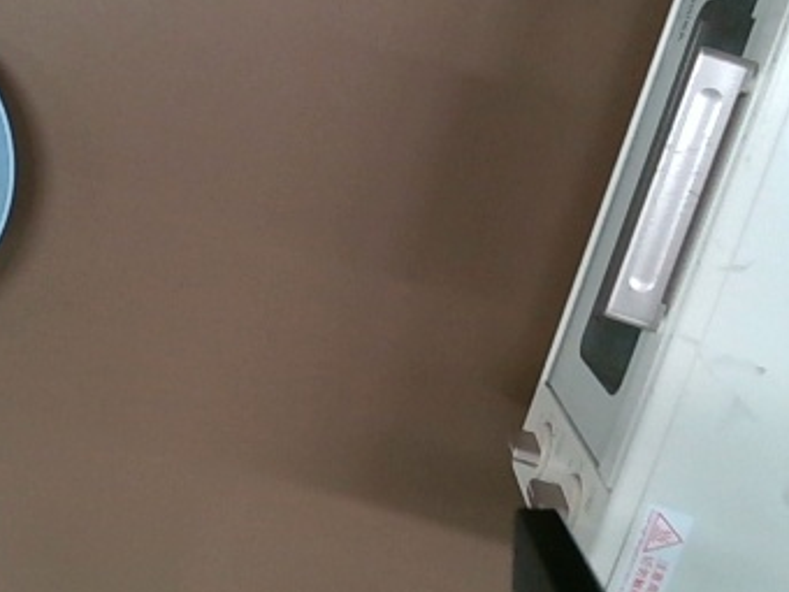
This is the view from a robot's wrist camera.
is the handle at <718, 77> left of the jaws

no

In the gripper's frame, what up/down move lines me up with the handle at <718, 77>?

0.077 m up

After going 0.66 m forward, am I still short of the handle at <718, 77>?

no

